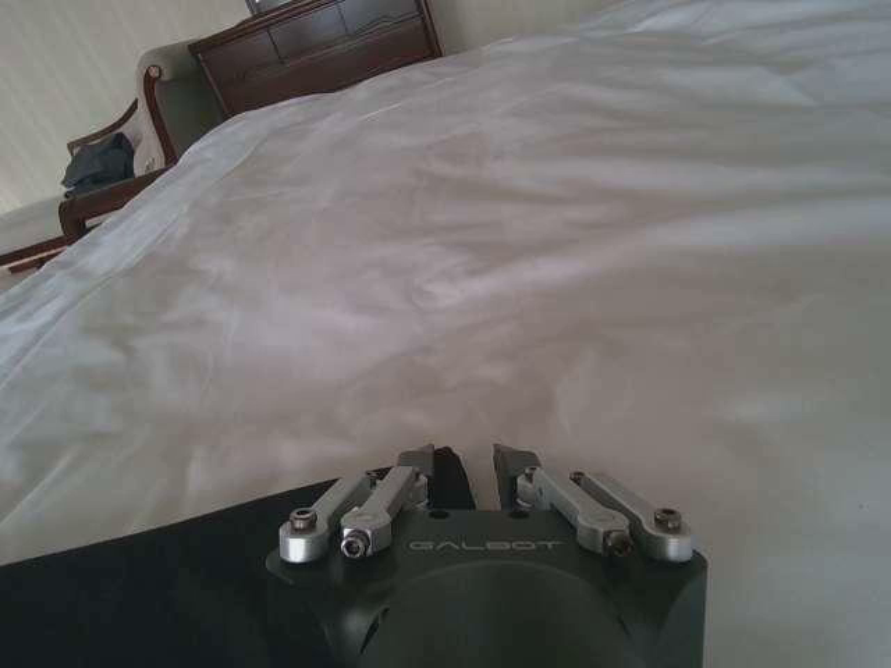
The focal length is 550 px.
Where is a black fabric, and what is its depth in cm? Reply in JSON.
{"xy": [103, 163], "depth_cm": 283.5}
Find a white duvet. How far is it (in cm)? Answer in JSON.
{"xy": [592, 244], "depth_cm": 34.3}
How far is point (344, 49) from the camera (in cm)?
260.6
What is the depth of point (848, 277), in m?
0.245
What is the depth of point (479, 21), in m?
2.943
